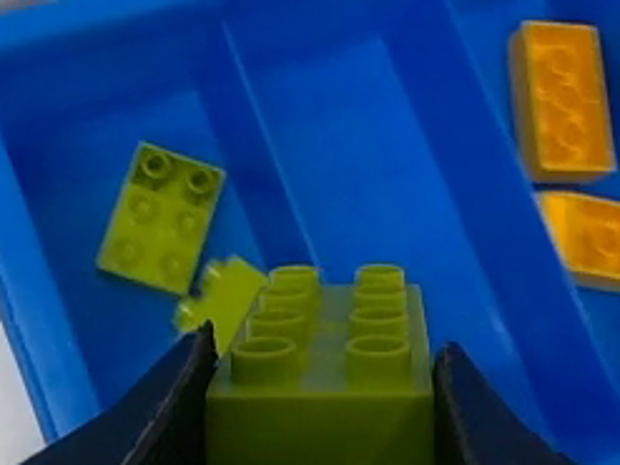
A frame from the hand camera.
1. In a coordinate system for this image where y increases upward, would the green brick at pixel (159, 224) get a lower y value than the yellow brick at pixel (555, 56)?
Yes
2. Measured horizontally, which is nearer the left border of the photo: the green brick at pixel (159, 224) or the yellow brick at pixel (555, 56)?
The green brick
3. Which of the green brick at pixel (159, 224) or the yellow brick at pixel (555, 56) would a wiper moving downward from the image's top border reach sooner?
The yellow brick
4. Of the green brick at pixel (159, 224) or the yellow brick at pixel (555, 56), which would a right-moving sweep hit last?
The yellow brick
